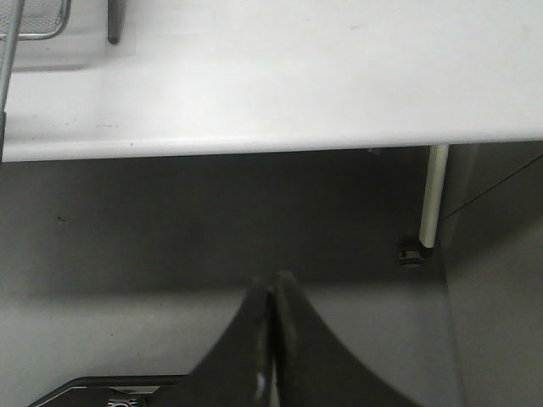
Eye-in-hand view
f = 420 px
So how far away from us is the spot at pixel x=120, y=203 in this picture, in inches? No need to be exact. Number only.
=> 47
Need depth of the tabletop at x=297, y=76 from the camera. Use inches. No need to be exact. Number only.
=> 16
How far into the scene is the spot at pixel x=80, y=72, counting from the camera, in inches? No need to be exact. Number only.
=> 16
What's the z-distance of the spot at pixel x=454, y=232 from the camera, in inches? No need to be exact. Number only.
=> 37
